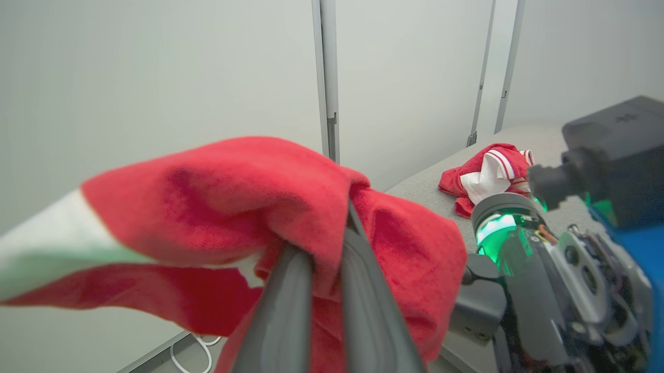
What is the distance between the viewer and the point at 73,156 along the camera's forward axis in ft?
1.301

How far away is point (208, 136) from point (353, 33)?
490 mm

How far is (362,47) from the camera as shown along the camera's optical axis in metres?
0.749

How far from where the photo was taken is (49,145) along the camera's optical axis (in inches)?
14.67

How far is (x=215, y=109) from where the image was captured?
52.8 cm

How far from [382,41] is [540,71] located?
817 millimetres

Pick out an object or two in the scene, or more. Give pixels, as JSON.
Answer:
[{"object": "red garment", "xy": [234, 192]}]

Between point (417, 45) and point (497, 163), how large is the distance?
664 mm

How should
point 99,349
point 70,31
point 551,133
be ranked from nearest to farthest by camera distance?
point 70,31, point 99,349, point 551,133

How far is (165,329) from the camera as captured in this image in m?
0.578

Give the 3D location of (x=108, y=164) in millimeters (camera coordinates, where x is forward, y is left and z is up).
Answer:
(431, 386, 25)

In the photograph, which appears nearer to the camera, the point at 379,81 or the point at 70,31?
the point at 70,31

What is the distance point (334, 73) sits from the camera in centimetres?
71.3

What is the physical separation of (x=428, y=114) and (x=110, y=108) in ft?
3.497

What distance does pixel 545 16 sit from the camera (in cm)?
99.9

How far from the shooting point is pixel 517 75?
117.2 centimetres

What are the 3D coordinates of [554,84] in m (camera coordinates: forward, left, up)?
(1.052, -0.964, 0.405)

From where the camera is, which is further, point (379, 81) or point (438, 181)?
point (379, 81)
